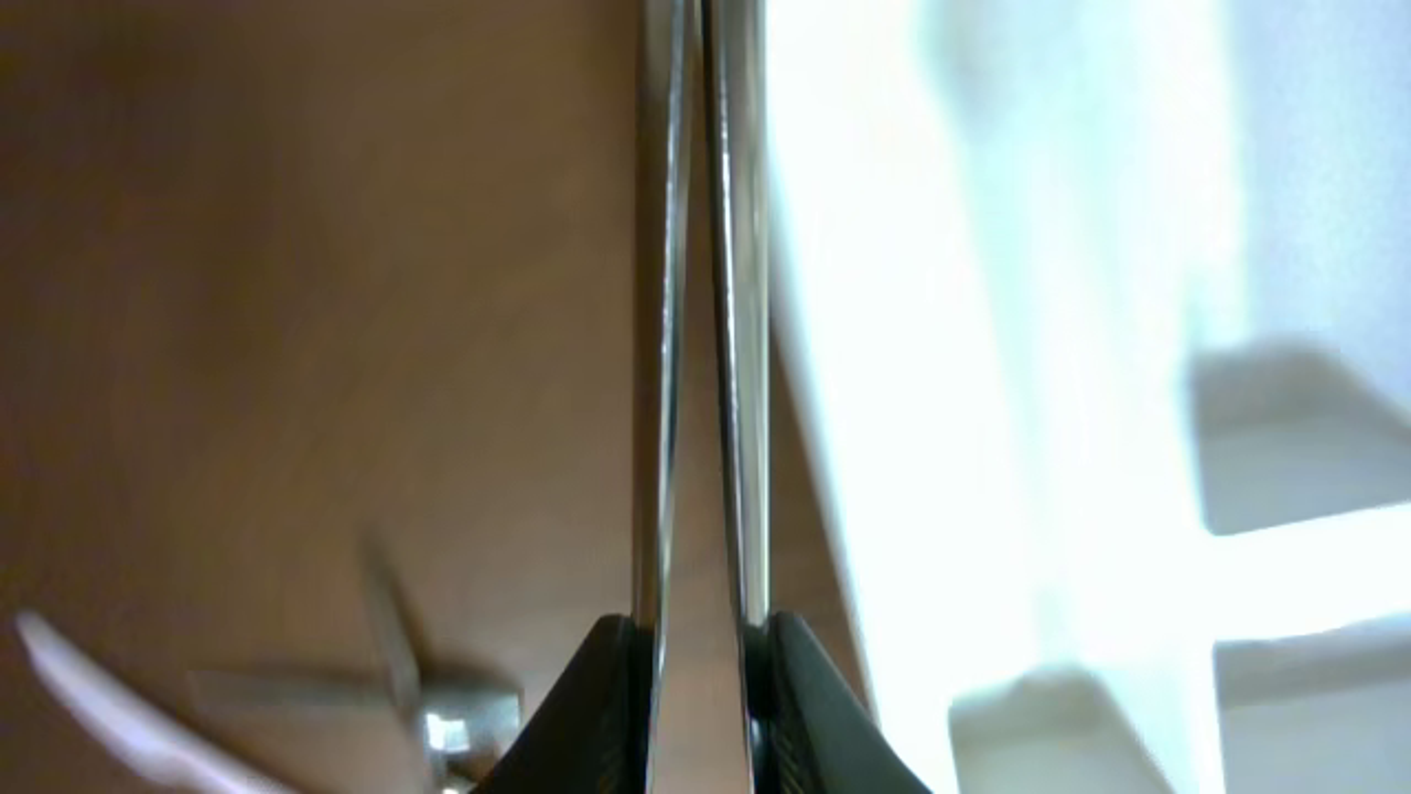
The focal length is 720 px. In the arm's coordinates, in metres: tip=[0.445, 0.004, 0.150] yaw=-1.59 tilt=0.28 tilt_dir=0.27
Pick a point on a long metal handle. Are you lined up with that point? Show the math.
Long metal handle: pixel (658, 398)
Where the gripper would land: (742, 414)
Error right in the picture ≈ -0.029 m
Error up in the picture ≈ 0.004 m
Picture right, in the arm's axes = (cos(yaw), sin(yaw)) = (cos(-1.59), sin(-1.59)) = (-0.019, -1.000)
Picture up, in the arm's axes = (-sin(yaw), cos(yaw)) = (1.000, -0.019)
Move = error right * picture right + error up * picture up = -0.029 * (-0.019, -1.000) + 0.004 * (1.000, -0.019) = (0.005, 0.029) m
New position = tip + move = (0.445, 0.004) + (0.005, 0.029) = (0.450, 0.033) m
Distance to move = sqrt(0.005^2 + 0.029^2) = 0.029 m
Lined up (within 0.02 m)? 0.029 >= 0.02, so no
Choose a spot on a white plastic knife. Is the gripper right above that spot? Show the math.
White plastic knife: pixel (155, 746)
Where the gripper would land: (742, 414)
Error right in the picture ≈ -0.239 m
Error up in the picture ≈ -0.148 m
Picture right, in the arm's axes = (cos(yaw), sin(yaw)) = (cos(-1.59), sin(-1.59)) = (-0.019, -1.000)
Picture up, in the arm's axes = (-sin(yaw), cos(yaw)) = (1.000, -0.019)
Move = error right * picture right + error up * picture up = -0.239 * (-0.019, -1.000) + (-0.148) * (1.000, -0.019) = (-0.143, 0.242) m
New position = tip + move = (0.445, 0.004) + (-0.143, 0.242) = (0.302, 0.246) m
Distance to move = sqrt((-0.143)^2 + 0.242^2) = 0.281 m
Lined up (within 0.02 m)? 0.281 >= 0.02, so no
